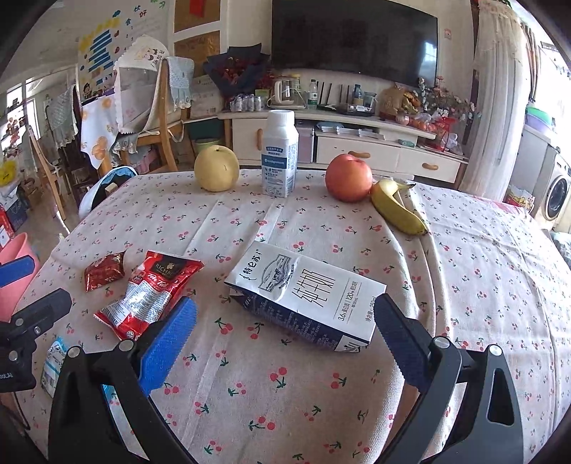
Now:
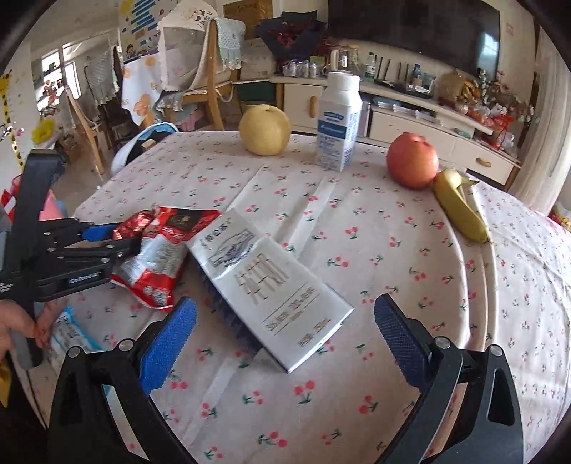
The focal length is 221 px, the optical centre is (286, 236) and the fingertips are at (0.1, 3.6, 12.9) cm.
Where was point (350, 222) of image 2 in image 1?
[297, 238]
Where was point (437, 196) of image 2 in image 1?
[374, 205]
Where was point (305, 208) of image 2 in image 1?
[257, 232]
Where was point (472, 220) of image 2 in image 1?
[408, 217]
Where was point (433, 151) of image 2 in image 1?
[366, 166]
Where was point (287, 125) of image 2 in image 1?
[235, 162]
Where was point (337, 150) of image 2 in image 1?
[280, 179]
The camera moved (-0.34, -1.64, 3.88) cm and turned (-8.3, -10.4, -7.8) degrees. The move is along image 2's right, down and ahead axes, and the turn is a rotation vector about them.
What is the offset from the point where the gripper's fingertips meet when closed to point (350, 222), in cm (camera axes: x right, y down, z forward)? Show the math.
In image 1: (297, 238)
Lens distortion: small
Without the rotation = (297, 238) rotated by (8.3, 10.4, 7.8) degrees = (340, 210)
Disparity in y = 210 − 222 = -12 px
Pixels from centre = 210 − 236 = -26 px
Depth = (focal length × move down − pixels from centre × move ahead) / disparity = (221 × (-1.64) − (-26) × 3.88) / (-12) = (-362.44 − (-100.88)) / (-12) = -261.56 / (-12) = 21.8 cm
Right of the camera ≈ 6.5 cm
Down from the camera ≈ -1.4 cm
From the fingertips = (right, down, depth) − fingertips = (6.5, -1.4, 21.8) − (0.1, 3.6, 12.9) = (6.4, -5.0, 8.9) cm
Between the fingers? no
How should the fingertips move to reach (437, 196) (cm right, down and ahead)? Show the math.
In image 1: (374, 205)
Lens distortion: too large to triangulate
Depth by eye ≈ 24.3 cm
Right of the camera ≈ 20.3 cm
Down from the camera ≈ -5.3 cm
From the fingertips = (right, down, depth) − fingertips = (20.3, -5.3, 24.3) − (0.1, 3.6, 12.9) = (20.2, -8.9, 11.4) cm
Between the fingers? no
